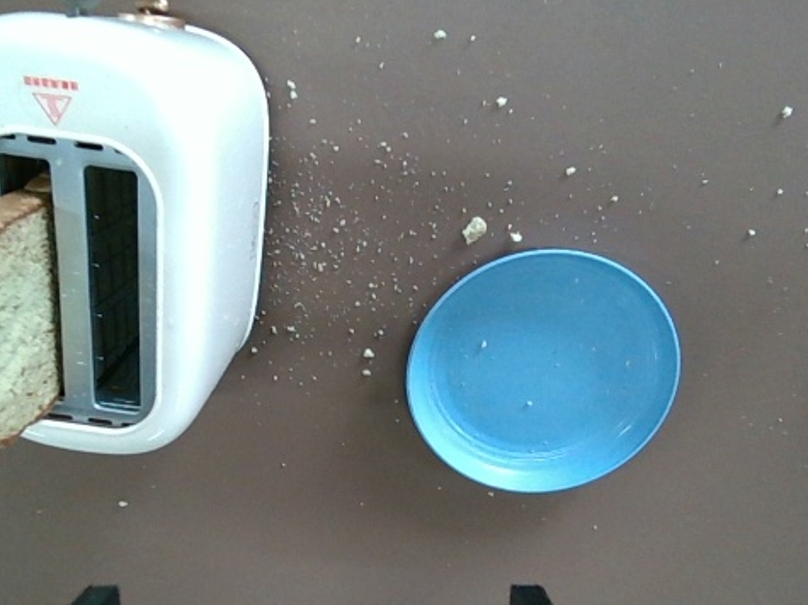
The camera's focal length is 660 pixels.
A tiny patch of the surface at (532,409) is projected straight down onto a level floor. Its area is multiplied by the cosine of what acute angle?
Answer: Approx. 2 deg
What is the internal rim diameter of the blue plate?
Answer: Approx. 0.18 metres
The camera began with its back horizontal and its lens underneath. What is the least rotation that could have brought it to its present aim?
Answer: Approx. 20 deg
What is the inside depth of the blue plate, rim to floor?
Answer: Approx. 0.02 metres
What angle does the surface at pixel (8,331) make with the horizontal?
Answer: Approx. 86 deg
